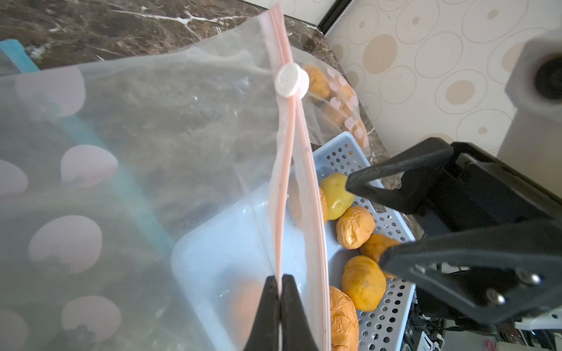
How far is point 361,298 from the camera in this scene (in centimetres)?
28.2

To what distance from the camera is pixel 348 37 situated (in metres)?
0.696

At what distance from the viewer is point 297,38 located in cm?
56.5

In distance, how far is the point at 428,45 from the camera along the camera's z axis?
0.555 metres

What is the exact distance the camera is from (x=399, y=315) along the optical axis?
27.7cm

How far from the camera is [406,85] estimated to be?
612mm

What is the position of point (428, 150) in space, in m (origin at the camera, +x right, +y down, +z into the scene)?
(0.115, -0.017, 0.152)

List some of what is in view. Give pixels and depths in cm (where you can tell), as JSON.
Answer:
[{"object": "clear zipper bag", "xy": [151, 136]}, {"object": "white slider", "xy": [291, 79], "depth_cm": 9.8}]

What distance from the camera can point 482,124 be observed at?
51.9cm

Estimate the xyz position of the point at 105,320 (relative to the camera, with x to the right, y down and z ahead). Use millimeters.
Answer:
(-160, 126, 181)

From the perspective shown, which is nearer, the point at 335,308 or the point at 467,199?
the point at 467,199

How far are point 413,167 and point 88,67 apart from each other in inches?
14.18

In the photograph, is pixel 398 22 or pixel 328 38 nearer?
pixel 398 22

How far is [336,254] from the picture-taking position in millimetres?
352

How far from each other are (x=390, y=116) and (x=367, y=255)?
1.626 ft

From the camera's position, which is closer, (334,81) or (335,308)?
(335,308)

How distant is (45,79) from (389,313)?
0.503 metres

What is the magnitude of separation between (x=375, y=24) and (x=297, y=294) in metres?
0.798
